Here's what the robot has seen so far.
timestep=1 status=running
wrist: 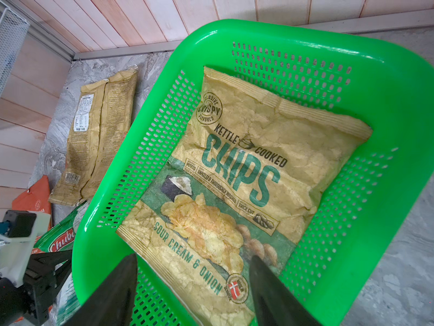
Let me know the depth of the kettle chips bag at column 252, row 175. around 9.3 inches
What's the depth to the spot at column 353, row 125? around 8.1 inches
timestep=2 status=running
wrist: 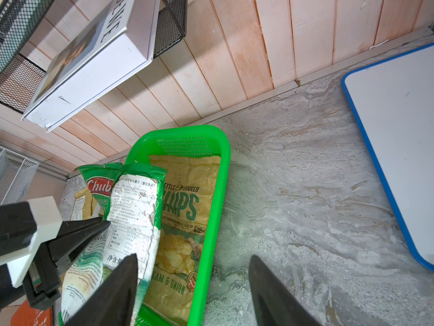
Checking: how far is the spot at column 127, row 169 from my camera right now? around 10.5 inches
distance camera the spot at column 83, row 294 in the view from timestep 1 around 7.9 inches
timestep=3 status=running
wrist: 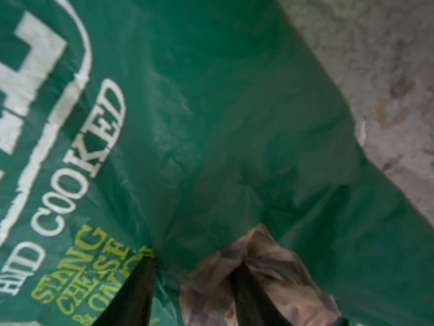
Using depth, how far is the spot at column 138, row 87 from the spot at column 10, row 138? around 1.8 inches
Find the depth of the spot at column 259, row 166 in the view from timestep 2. around 15.1 inches
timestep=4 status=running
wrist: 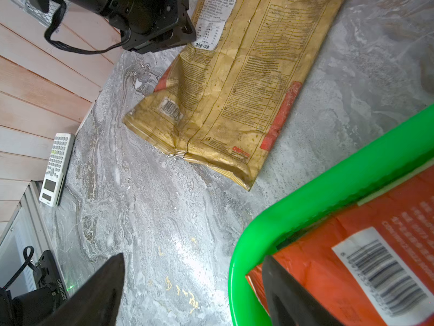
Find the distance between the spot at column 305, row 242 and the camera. around 5.5 inches
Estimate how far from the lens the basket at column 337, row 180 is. around 5.0 inches
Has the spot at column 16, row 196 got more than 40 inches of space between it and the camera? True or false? false
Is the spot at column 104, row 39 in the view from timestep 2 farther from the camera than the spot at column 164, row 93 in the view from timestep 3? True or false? true
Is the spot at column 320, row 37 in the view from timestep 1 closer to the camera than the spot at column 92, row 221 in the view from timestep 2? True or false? true
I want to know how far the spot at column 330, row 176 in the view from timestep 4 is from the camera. around 5.0 inches
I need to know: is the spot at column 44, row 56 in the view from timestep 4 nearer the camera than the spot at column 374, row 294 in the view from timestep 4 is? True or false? false
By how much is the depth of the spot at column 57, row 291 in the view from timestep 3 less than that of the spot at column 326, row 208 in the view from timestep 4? 1.9 inches
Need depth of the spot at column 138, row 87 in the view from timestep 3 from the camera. around 2.3 inches
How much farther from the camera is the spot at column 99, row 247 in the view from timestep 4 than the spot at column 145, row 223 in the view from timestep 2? 2.9 inches
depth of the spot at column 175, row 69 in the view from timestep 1 around 9.4 inches
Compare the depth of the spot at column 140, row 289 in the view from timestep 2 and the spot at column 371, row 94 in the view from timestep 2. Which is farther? the spot at column 371, row 94 in the view from timestep 2
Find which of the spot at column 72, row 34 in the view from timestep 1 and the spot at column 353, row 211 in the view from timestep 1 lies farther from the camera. the spot at column 72, row 34 in the view from timestep 1
